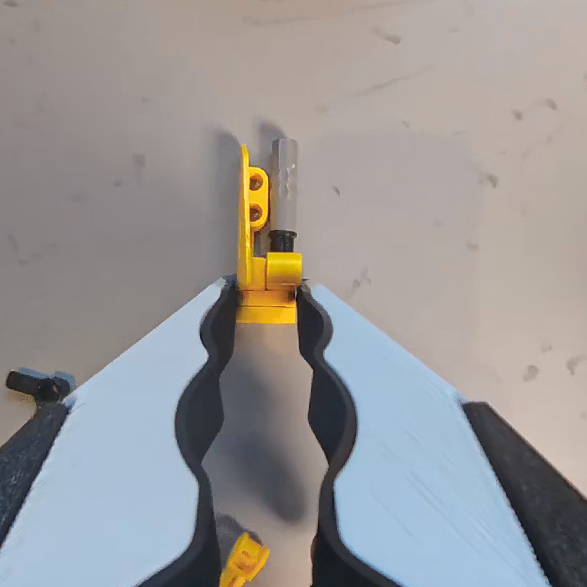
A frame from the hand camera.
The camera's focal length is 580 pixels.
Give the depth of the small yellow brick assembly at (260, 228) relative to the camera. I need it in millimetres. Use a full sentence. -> The range from the camera to the small yellow brick assembly at (260, 228) is 153 mm.
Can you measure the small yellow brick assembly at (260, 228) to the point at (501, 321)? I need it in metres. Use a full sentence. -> In the real scene, the small yellow brick assembly at (260, 228) and the point at (501, 321) are separated by 0.071 m, point to point.
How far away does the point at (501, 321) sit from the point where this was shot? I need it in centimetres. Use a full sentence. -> Looking through the camera, the point at (501, 321) is about 16.3 cm away.
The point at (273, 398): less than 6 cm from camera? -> No
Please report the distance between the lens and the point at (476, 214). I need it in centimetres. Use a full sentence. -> In this image, the depth of the point at (476, 214) is roughly 16.5 cm.
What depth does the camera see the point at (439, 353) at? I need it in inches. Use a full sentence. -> The point at (439, 353) lies at roughly 6.3 in from the camera.
